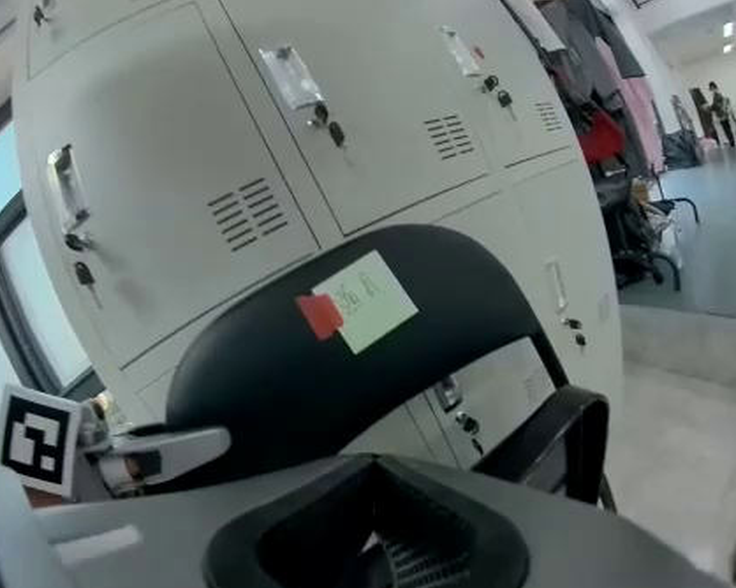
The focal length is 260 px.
For my depth test, please say which of point (516, 402) and point (474, 426) is the farther object. -> Point (516, 402)
Estimate the extra distance from the camera to point (585, 286) compared with point (245, 215). -> 19.6 centimeters
What's the distance to point (386, 324) from the camera position? -> 25.6 centimeters
Distance from camera: which is greater, point (391, 293) or point (557, 296)? -> Point (557, 296)
Estimate the real-world distance between point (474, 426) and point (386, 324). -> 22.0 centimeters
